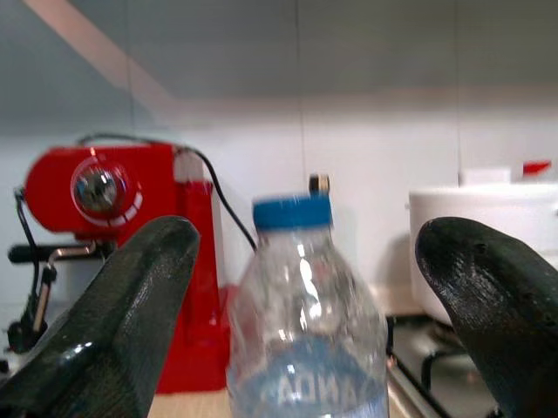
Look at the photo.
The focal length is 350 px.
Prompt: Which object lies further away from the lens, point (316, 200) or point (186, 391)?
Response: Point (186, 391).

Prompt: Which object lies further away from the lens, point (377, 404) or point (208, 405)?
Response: Point (208, 405).

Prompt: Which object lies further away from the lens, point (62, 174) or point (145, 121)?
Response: Point (145, 121).

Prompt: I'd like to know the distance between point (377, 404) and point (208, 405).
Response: Around 30.2 centimeters.

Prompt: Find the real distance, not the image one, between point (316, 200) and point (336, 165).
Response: Around 49.3 centimeters.

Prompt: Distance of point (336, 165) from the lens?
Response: Around 61.2 centimeters.

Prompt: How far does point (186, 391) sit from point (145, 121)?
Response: Around 41.8 centimeters.

